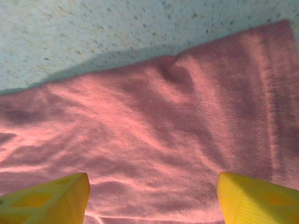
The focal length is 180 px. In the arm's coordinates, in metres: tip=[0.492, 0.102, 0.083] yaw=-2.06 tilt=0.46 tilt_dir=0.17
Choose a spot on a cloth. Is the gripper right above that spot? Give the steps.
Cloth: pixel (154, 126)
Going straight down, the gripper lands at: (173, 149)
Offset right in the image ≈ -0.015 m
Offset up in the image ≈ 0.018 m
Image right, in the arm's axes = (cos(yaw), sin(yaw)) = (cos(-2.06), sin(-2.06)) = (-0.470, -0.883)
Image up, in the arm's axes = (-sin(yaw), cos(yaw)) = (0.883, -0.470)
Move = offset right · image right + offset up · image up = -0.015 · (-0.470, -0.883) + 0.018 · (0.883, -0.470) = (0.023, 0.005) m
Goal = tip + move = (0.492, 0.102) + (0.023, 0.005) = (0.515, 0.107) m
Distance to move = √(0.023² + 0.005²) = 0.024 m
Lined up (within 0.02 m)? 0.024 ≥ 0.02, so no
